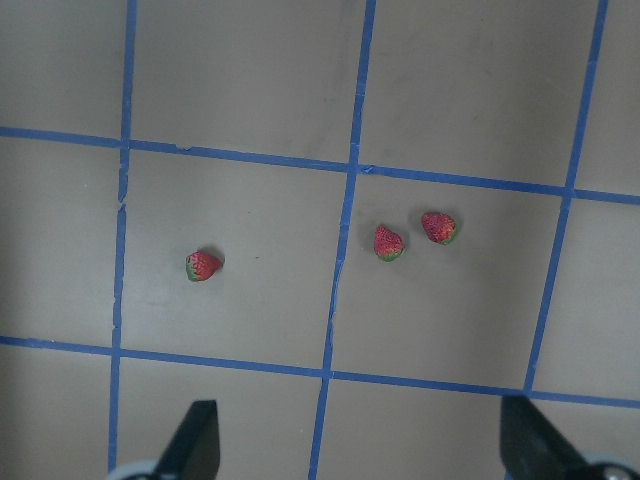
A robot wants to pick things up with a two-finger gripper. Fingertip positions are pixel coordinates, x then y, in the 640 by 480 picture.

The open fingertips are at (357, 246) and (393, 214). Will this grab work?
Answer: No

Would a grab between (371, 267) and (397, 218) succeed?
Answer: Yes

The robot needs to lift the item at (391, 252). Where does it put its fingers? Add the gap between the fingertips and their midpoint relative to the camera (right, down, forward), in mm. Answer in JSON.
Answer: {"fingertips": [[367, 258], [404, 227]], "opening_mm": 51, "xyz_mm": [70, 2, 503]}

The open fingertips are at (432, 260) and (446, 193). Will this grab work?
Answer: Yes

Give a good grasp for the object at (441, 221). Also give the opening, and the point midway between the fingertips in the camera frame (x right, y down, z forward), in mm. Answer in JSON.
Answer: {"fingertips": [[425, 247], [448, 205]], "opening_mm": 52, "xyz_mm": [124, -16, 500]}

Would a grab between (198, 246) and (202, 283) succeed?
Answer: Yes

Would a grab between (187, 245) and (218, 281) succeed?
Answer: Yes

